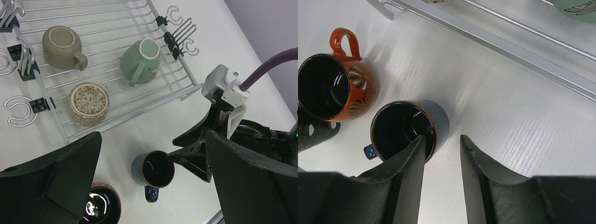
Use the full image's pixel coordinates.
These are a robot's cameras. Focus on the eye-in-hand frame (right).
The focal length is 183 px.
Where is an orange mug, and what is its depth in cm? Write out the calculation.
Pixel: (332, 89)
Edges: (309, 113), (362, 59)
Apparent span = √((362 - 309)² + (113 - 59)²) = 76 px
Real span ≈ 9.1 cm
Distance = focal length · real span / apparent span = 183 · 9.1 / 76 = 21.9 cm
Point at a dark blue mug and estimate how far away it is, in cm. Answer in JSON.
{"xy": [407, 128], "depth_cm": 22.1}
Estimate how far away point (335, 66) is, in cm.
22.0
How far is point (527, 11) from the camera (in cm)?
20.7
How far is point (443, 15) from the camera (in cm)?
13.7
